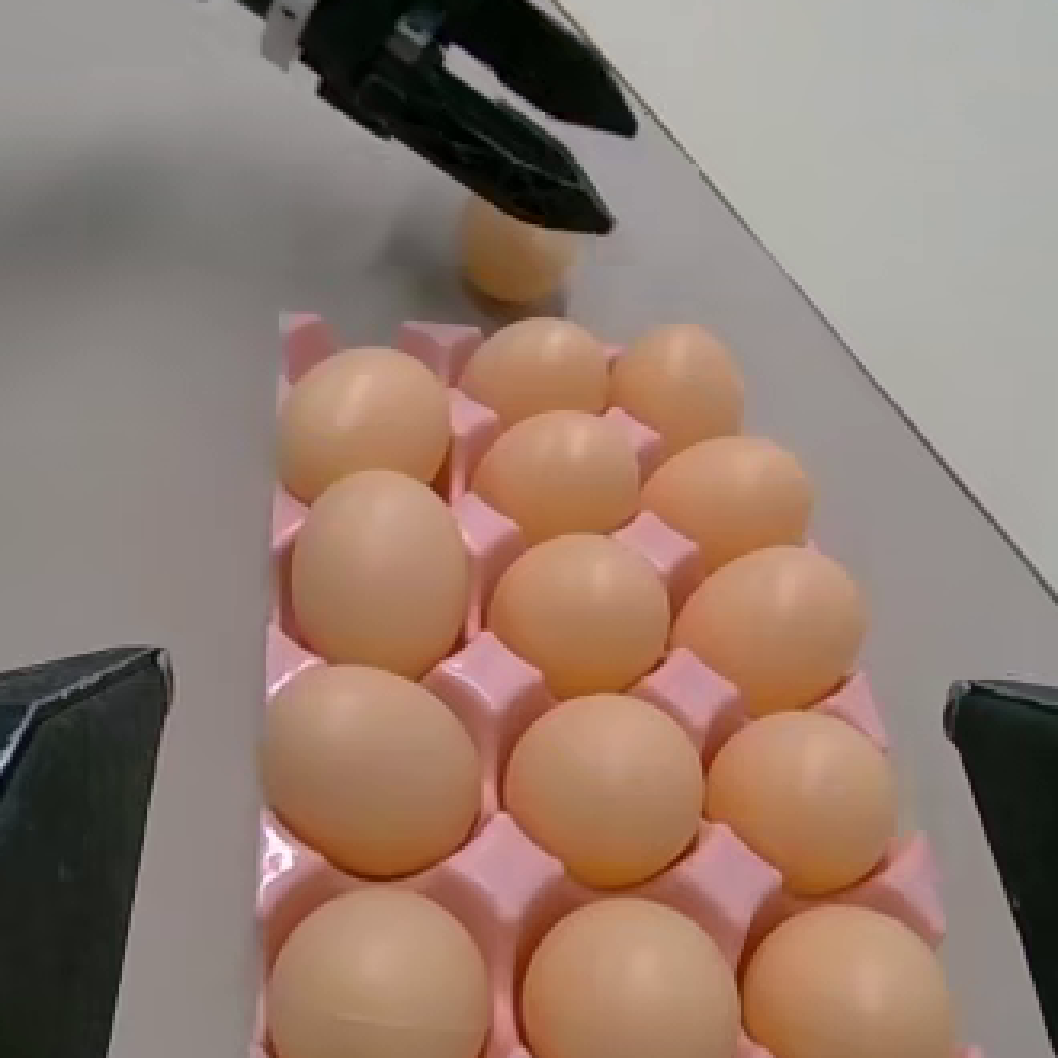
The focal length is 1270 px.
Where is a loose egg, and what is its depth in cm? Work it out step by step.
Position in the image: (514, 251)
Edge pixels: (461, 240), (562, 281)
Span in pixels = √((562 − 461)² + (281 − 240)²) = 109 px
Actual span ≈ 3.7 cm
Depth = focal length × actual span ÷ span in pixels = 1270 × 3.7 ÷ 109 = 43.1 cm
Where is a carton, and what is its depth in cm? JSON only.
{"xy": [501, 876], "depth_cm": 23.8}
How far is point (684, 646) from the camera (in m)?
0.30
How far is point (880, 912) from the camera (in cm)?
25.9
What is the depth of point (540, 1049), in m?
0.22
